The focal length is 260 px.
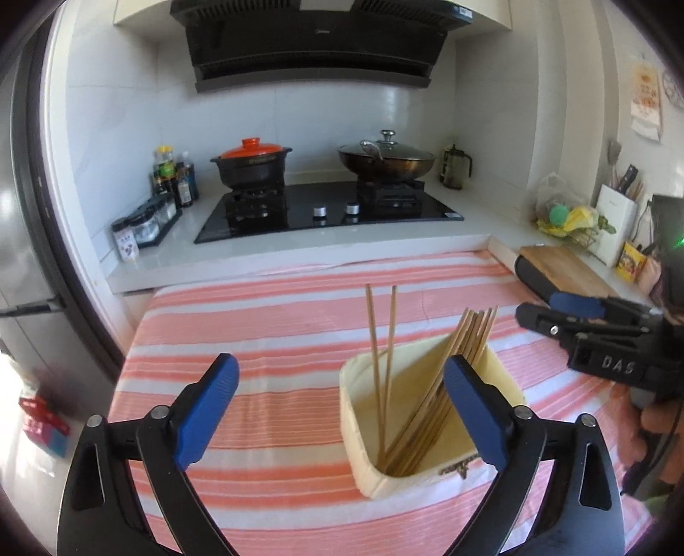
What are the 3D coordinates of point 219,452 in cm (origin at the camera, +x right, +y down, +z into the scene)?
(-15.0, 21.1, 25.5)

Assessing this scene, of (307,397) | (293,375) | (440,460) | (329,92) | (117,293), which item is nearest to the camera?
(440,460)

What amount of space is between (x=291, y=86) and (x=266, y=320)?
0.89 meters

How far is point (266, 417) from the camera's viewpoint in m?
0.30

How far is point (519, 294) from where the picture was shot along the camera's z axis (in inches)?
20.04

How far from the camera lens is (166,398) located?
30.6cm

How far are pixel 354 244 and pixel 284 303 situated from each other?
20.4 centimetres

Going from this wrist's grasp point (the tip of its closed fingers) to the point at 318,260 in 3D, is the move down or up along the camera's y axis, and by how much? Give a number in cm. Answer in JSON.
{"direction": "up", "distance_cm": 8.4}

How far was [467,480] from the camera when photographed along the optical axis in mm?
224

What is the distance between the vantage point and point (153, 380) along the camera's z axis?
1.075ft

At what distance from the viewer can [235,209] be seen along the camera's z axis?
2.306 feet

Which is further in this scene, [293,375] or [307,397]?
[293,375]

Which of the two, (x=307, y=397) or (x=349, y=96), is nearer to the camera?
(x=307, y=397)

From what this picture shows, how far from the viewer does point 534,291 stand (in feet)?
1.62

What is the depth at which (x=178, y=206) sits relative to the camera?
0.82 m

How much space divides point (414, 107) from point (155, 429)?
122.9 cm

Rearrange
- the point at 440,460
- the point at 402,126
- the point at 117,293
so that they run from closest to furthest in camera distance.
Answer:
1. the point at 440,460
2. the point at 117,293
3. the point at 402,126

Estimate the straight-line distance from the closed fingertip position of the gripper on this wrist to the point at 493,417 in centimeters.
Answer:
8.1

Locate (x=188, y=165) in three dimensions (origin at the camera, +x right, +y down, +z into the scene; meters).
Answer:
(-0.572, -0.444, 0.809)

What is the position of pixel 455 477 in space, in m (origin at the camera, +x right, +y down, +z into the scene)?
(0.139, 0.232, 0.230)

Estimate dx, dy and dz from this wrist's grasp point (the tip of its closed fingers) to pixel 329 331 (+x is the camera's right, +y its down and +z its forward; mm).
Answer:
(-17, 45, 305)

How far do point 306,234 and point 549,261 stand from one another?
0.60m

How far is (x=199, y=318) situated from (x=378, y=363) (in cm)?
36.7

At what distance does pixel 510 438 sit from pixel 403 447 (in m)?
0.21

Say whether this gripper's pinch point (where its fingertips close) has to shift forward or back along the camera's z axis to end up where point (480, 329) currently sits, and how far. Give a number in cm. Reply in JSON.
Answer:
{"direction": "forward", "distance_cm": 12.3}

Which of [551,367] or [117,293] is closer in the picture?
[551,367]

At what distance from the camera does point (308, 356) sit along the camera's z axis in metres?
0.39
